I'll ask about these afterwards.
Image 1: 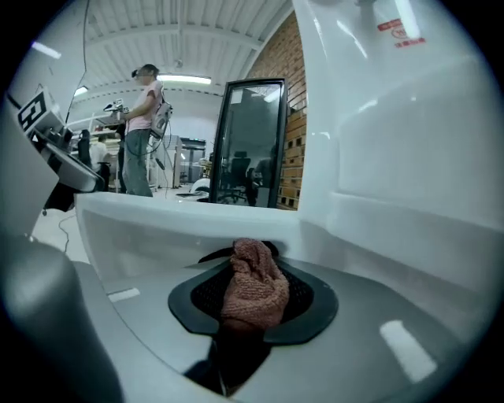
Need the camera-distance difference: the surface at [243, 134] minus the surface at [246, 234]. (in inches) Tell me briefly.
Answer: 20.1 inches farther.
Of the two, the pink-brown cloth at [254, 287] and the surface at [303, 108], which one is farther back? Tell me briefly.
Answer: That's the surface at [303, 108].
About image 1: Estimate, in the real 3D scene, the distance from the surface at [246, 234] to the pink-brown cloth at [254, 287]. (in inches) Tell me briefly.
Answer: Straight line: 1.5 inches.
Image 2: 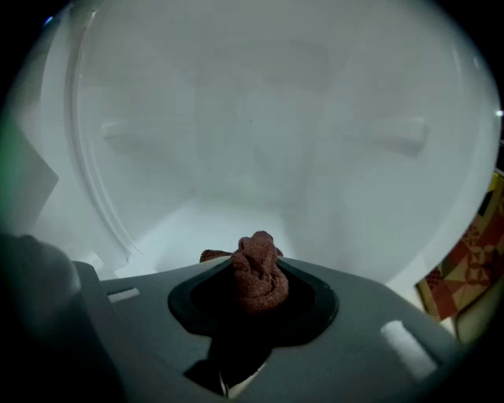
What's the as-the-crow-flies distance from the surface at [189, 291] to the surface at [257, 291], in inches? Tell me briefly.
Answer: My estimate is 1.7 inches.
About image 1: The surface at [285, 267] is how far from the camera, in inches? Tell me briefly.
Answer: 2.9 inches.
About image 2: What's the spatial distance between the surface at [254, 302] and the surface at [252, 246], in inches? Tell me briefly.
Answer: 1.6 inches or so.
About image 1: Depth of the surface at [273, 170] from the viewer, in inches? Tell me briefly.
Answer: Estimated at 22.3 inches.
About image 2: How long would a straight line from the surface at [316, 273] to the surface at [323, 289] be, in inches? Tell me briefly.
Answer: Close to 0.7 inches.
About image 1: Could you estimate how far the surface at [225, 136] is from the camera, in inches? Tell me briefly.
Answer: About 24.4 inches from the camera.
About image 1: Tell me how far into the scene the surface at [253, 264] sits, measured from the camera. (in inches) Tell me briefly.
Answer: I'd estimate 3.1 inches.
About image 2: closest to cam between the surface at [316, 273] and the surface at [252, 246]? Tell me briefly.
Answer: The surface at [316, 273] is in front.
